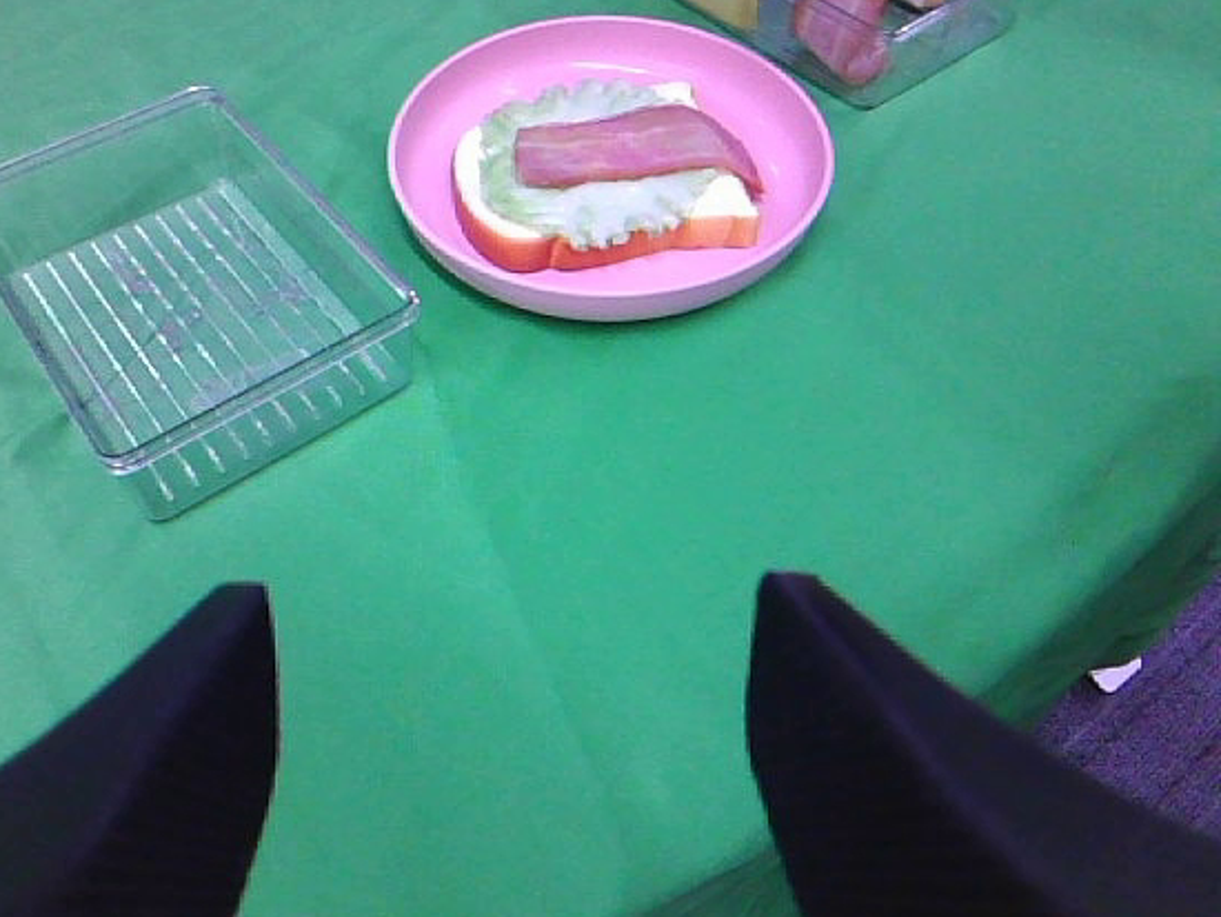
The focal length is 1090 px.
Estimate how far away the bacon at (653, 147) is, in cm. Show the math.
Actual size ≈ 11.0 cm
Edges: (516, 142), (747, 152)
Size in the image = √((747 − 516)² + (152 − 142)²) = 231 px
Depth = focal length × actual size / size in the image = 1090 × 11.0 / 231 = 51.9 cm
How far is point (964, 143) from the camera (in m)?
0.566
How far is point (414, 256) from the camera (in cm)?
52.1
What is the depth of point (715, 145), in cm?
51.8
